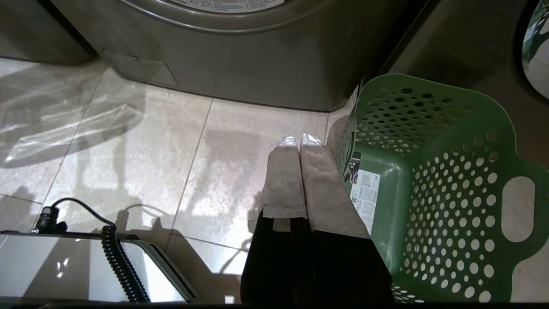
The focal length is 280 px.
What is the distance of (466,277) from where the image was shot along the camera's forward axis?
1.560 ft

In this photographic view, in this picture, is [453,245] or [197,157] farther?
[197,157]

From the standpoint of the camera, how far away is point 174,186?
732 millimetres

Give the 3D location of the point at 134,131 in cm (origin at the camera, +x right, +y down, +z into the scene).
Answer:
(-39.3, -6.6, 77.2)

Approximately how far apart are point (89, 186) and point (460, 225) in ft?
2.855

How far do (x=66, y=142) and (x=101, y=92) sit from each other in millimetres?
168

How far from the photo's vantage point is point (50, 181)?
722 mm

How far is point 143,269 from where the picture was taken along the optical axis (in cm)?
43.8

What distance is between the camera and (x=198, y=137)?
773 millimetres

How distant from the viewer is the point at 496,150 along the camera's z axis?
48.8cm

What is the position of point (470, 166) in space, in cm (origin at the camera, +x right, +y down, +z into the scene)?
(39.0, 2.3, 54.4)

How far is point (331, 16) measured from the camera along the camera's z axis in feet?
1.492

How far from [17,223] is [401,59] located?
972mm

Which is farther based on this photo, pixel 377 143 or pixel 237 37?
pixel 377 143

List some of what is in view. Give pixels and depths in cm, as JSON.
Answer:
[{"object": "green perforated plastic laundry basket", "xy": [450, 206], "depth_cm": 57.2}]

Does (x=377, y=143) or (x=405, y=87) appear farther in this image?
(x=377, y=143)

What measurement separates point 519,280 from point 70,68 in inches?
53.89

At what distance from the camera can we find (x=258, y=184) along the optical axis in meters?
0.741
